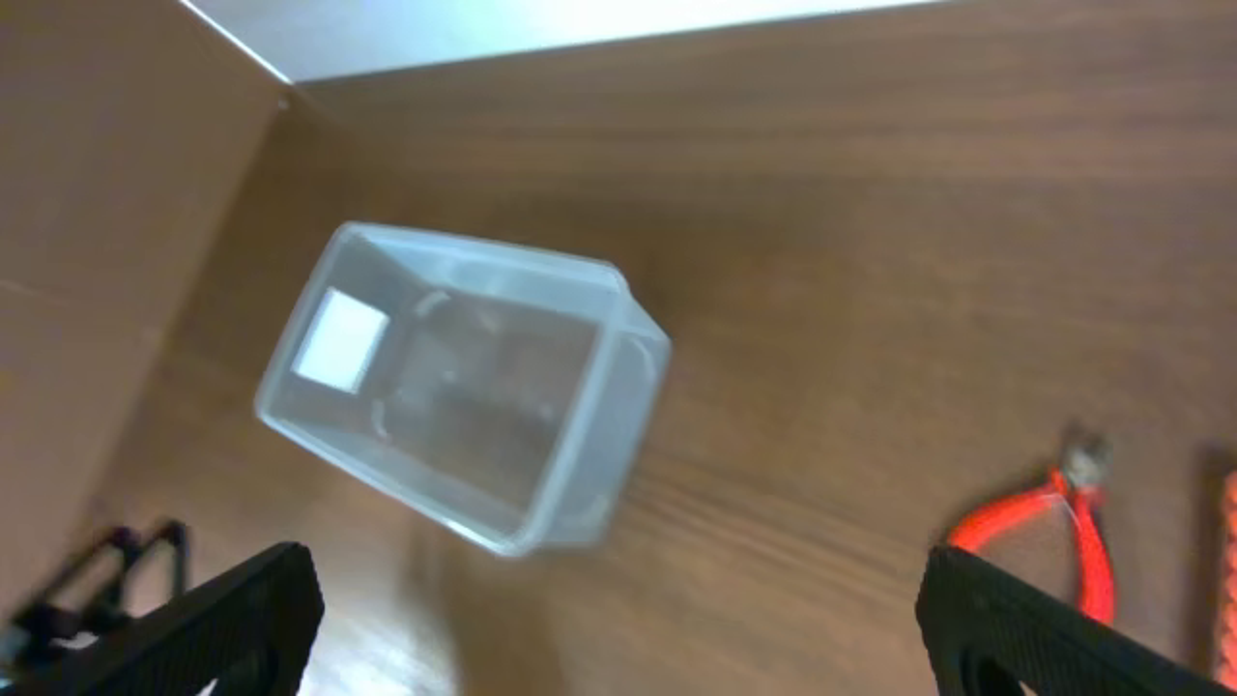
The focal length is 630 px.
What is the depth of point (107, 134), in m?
0.799
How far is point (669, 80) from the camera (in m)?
0.569
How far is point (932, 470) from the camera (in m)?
0.357
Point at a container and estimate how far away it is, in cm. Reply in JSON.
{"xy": [466, 370], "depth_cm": 56.4}
